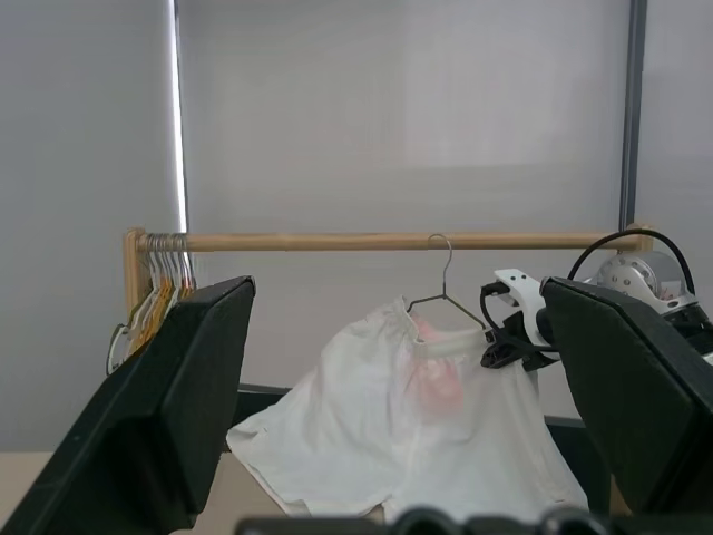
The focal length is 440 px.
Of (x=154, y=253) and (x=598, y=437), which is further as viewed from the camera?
(x=154, y=253)

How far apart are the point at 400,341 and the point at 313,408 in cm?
16.1

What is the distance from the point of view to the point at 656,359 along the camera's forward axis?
0.07 m

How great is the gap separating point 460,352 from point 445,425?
99mm

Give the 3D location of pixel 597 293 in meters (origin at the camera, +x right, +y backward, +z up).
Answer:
(0.048, -0.086, -0.005)

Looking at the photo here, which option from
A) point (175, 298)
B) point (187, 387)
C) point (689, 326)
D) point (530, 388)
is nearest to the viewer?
point (187, 387)

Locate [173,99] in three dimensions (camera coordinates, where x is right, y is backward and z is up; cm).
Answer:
(-51.7, -126.0, 48.1)

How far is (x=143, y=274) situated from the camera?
68.0cm

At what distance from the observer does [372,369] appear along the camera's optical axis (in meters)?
0.66

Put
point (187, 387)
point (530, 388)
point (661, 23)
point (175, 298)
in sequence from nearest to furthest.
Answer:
point (187, 387), point (530, 388), point (175, 298), point (661, 23)

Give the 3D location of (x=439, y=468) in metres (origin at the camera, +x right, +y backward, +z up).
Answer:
(0.108, -0.555, -0.255)

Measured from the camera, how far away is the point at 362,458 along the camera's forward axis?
1.913 ft

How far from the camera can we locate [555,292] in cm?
10.3

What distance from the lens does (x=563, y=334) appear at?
0.326 ft

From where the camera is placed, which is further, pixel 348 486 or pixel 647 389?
pixel 348 486

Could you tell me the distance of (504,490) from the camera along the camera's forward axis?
0.52 m

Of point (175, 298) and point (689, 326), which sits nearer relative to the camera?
point (689, 326)

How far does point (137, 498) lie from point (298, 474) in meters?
0.56

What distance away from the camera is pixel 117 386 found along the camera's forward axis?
65 millimetres

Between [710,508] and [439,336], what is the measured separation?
22.57 inches

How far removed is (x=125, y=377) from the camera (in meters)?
0.07

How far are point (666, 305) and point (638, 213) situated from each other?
75.6 centimetres
